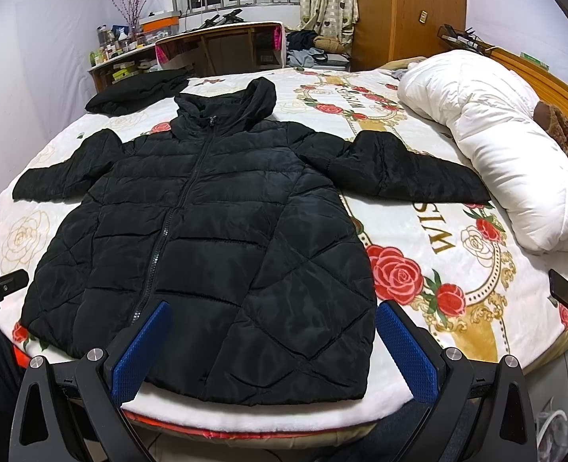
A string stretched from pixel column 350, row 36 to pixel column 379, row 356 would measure 2145 mm.
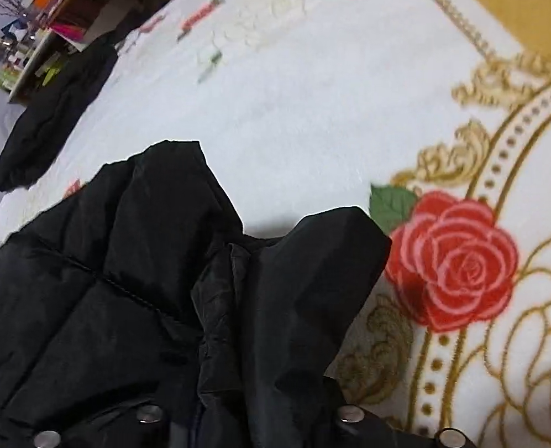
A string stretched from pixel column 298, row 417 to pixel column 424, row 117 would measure 167 mm.
